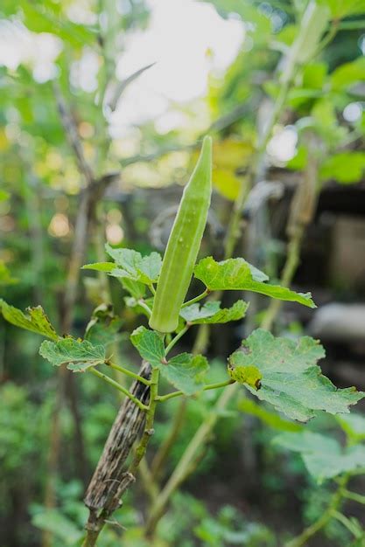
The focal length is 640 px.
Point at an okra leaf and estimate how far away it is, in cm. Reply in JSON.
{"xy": [291, 376], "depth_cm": 46.4}
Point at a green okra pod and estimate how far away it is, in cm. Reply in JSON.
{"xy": [183, 245], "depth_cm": 46.7}
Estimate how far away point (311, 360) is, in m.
0.47
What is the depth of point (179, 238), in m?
0.47
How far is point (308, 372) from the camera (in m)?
0.46
